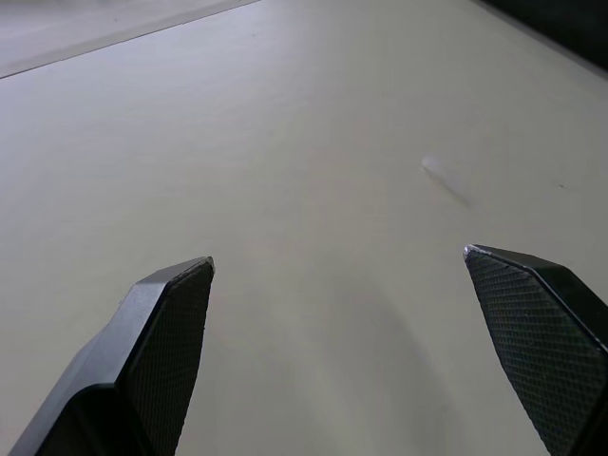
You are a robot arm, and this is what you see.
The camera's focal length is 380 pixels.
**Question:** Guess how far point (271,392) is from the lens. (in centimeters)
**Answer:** It's roughly 11.4 cm from the lens.

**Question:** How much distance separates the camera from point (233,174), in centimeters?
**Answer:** That's 18.4 cm.

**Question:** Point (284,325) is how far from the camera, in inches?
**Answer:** Approximately 5.2 in.

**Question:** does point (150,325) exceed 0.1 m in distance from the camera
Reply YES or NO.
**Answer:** NO

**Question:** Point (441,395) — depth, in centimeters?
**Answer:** Approximately 11.6 cm.

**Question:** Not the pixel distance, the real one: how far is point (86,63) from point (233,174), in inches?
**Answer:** ~6.3 in

